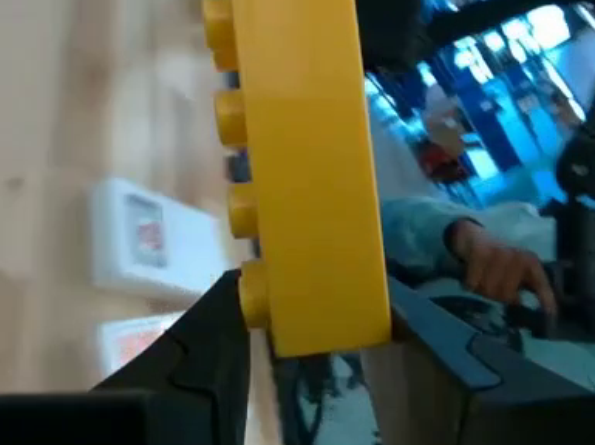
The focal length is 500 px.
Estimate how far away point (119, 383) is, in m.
0.061
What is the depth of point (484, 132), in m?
3.828
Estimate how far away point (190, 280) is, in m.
0.293
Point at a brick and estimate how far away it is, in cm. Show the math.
Pixel: (314, 317)
Edges: (249, 157), (371, 142)
Size in the image = √((371 - 249)² + (157 - 142)²) = 123 px
Real size ≈ 1.9 cm
Distance = focal length × real size / size in the image = 500 × 1.9 / 123 = 7.7 cm
